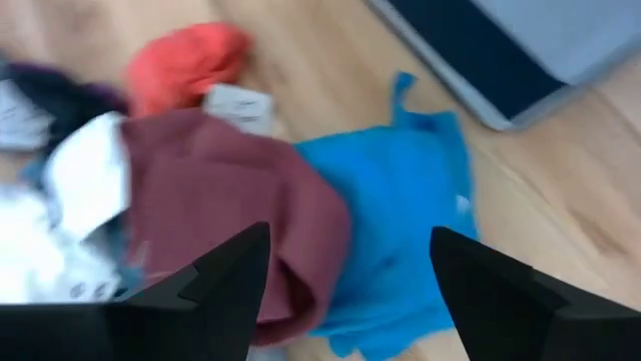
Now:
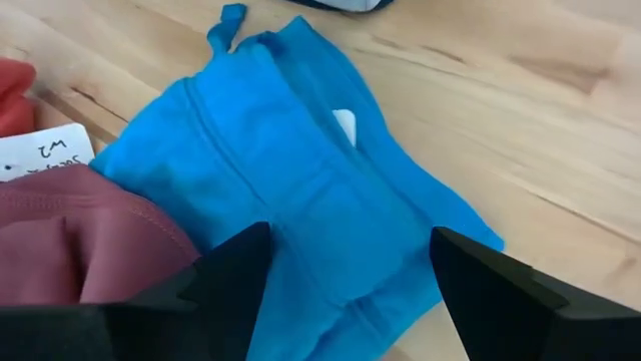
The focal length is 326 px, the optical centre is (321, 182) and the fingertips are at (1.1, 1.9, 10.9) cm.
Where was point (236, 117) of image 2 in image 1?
[408, 173]
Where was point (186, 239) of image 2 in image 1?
[350, 226]
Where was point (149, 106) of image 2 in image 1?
[348, 135]
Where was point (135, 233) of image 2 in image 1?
[325, 210]
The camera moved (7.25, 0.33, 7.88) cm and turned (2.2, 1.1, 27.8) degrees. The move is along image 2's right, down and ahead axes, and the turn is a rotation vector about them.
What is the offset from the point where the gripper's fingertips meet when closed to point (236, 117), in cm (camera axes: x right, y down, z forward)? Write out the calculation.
Match in image 1: (408, 173)
Lens distortion: small
With the camera's turn undone = (408, 173) rotated by (-2.2, -1.1, -27.8) degrees = (390, 147)
Shift in x = 390 − 236 = 154 px
Pixels from centre = 390 − 321 = 69 px
Depth = (focal length × move right − pixels from centre × move ahead) / shift = (326 × 7.25 − 69 × 7.88) / 154 = (2363.5 − 543.72) / 154 = 1819.78 / 154 = 11.8 cm
Right of the camera = (x − centre x) × depth / focal length = (236 − 321) × 11.8 / 326 = -3.1 cm
Down from the camera = (y − centre y) × depth / focal length = (117 − 182) × 11.8 / 326 = -2.4 cm
Offset = (right, down, depth) − fingertips = (-3.1, -2.4, 11.8) − (1.1, 1.9, 10.9) = (-4.2, -4.3, 0.9) cm
Would closing now pinch that exact spot? no
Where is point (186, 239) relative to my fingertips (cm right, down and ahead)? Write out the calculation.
Match in image 1: (350, 226)
Lens distortion: small
With the camera's turn undone = (350, 226) rotated by (-2.2, -1.1, -27.8) degrees = (364, 221)
Shift in x = 364 − 186 = 178 px
Pixels from centre = 364 − 321 = 43 px
Depth = (focal length × move right − pixels from centre × move ahead) / shift = (326 × 7.25 − 43 × 7.88) / 178 = (2363.5 − 338.84) / 178 = 2024.66 / 178 = 11.4 cm
Right of the camera = (x − centre x) × depth / focal length = (186 − 321) × 11.4 / 326 = -4.7 cm
Down from the camera = (y − centre y) × depth / focal length = (239 − 182) × 11.4 / 326 = 2.0 cm
Offset = (right, down, depth) − fingertips = (-4.7, 2.0, 11.4) − (1.1, 1.9, 10.9) = (-5.8, 0.1, 0.5) cm
Would closing now pinch that exact spot? no
